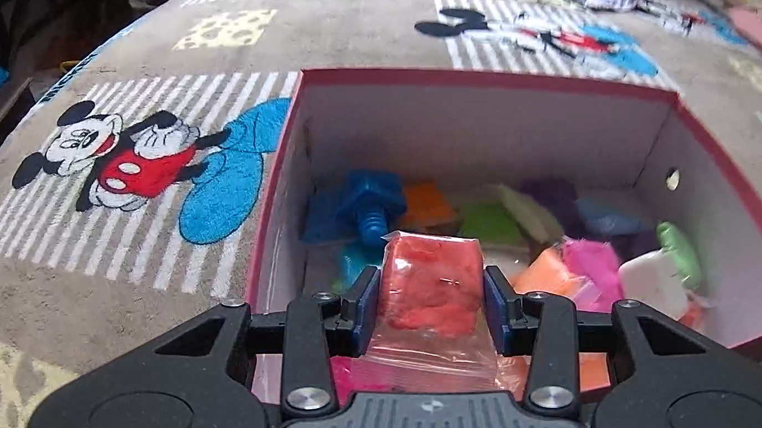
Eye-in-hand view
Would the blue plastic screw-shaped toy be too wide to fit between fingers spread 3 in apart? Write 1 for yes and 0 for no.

0

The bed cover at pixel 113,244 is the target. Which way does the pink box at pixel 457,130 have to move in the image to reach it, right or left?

left

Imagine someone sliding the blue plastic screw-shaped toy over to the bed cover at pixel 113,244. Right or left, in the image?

left

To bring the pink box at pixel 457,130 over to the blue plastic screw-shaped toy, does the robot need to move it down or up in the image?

down

